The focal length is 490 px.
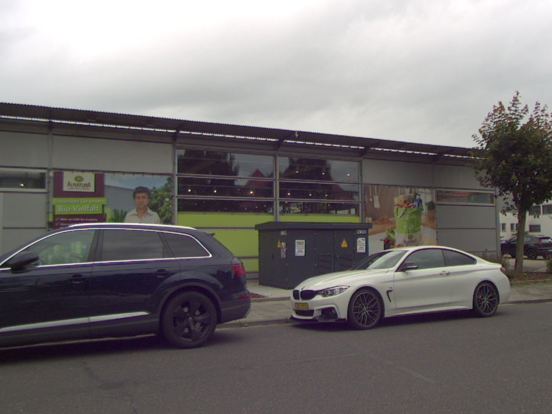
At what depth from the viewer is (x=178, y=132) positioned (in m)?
16.5

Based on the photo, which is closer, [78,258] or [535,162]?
[78,258]

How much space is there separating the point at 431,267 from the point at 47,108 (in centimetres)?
1144

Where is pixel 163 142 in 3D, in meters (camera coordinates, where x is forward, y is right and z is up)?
(16.22, -3.74, 2.04)

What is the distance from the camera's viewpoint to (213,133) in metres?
16.7

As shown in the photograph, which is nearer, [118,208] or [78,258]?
[78,258]

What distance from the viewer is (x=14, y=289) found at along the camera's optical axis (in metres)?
5.93

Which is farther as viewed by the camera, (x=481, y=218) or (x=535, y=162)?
(x=481, y=218)

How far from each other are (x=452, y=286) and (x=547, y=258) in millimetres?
12171

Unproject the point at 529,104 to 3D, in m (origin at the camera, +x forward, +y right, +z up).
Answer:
(18.48, 9.71, 3.75)

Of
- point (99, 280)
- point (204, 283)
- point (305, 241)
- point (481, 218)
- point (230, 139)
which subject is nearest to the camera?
point (99, 280)

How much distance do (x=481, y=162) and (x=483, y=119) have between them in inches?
71.6

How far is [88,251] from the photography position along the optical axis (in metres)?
6.55

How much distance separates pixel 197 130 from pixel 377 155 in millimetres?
7651

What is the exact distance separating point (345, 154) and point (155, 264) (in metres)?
13.4

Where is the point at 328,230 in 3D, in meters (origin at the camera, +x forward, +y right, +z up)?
(14.56, 1.59, -0.67)

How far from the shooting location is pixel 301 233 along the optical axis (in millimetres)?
14153

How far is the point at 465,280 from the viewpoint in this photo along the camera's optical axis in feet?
30.3

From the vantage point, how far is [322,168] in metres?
23.4

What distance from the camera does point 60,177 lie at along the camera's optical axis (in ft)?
48.4

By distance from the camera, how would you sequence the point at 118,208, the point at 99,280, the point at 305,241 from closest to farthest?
the point at 99,280, the point at 305,241, the point at 118,208

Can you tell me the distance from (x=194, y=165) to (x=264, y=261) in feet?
21.6

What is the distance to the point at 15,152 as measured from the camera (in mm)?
14360
